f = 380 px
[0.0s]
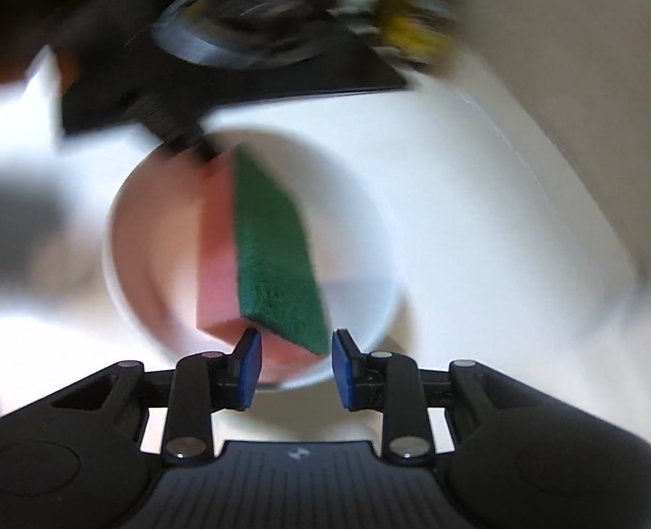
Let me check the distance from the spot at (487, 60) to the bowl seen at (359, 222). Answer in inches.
Approx. 14.7in
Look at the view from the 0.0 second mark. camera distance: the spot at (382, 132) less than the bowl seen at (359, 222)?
No
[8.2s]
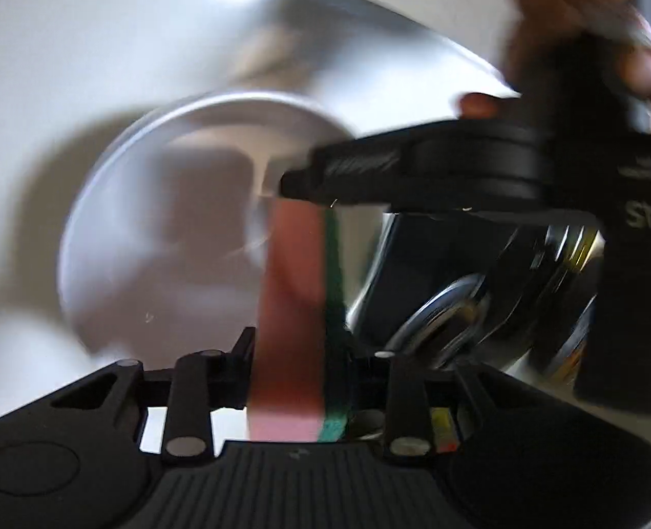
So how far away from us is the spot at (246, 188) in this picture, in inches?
Approx. 6.6in
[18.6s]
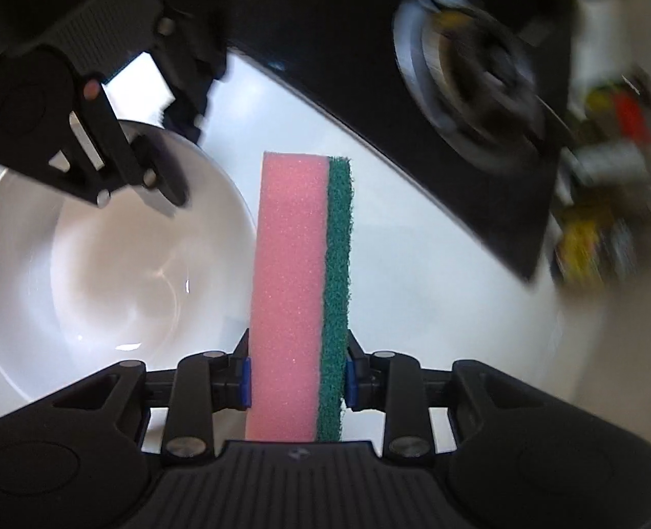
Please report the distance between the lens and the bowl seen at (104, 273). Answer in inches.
Approx. 8.6in
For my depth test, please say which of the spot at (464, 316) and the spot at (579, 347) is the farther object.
The spot at (579, 347)
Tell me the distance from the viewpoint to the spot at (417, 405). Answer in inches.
Approx. 2.9in
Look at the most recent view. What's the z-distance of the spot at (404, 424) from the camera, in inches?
Approx. 2.6in
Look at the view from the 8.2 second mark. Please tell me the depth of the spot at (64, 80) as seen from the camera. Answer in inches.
Approx. 4.1in
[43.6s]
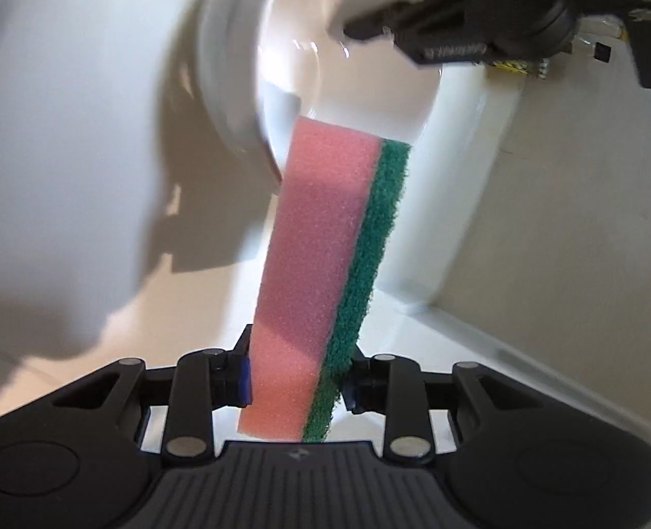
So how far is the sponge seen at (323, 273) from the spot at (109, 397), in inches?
Approx. 2.3in
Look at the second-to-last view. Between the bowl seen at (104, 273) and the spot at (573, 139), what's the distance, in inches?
Approx. 20.6in
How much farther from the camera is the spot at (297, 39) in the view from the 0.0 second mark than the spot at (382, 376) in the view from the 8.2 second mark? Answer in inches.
13.3in
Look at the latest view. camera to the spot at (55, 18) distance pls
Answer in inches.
Approx. 4.8in
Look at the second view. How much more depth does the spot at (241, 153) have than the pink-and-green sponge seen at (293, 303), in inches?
Approx. 1.7in
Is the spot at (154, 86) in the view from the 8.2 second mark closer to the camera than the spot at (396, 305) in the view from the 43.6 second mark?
Yes
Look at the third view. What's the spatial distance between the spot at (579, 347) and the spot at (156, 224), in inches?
Approx. 20.0in
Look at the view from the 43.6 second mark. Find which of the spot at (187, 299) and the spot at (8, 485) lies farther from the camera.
The spot at (187, 299)
